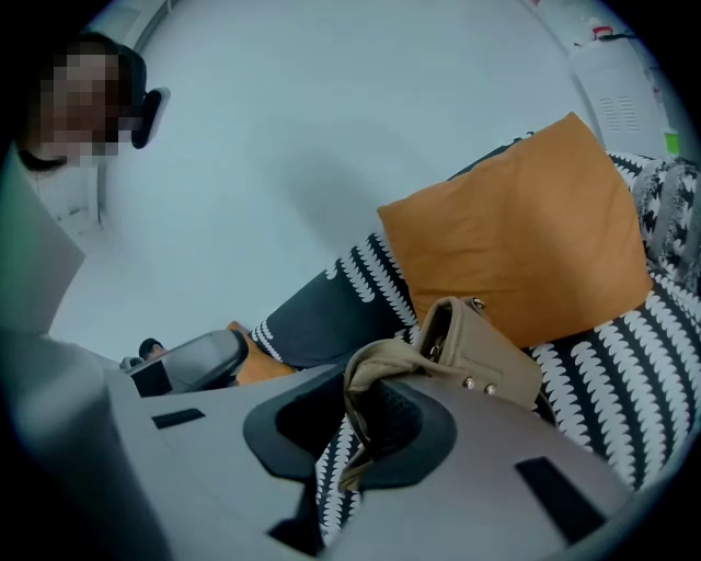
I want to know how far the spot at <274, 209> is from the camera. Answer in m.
0.52 meters
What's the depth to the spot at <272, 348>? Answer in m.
0.77 meters
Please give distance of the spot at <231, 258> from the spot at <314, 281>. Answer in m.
0.42 meters
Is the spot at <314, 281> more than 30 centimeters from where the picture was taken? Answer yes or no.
yes
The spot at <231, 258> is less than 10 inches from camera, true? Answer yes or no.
no
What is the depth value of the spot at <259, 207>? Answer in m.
0.52 meters
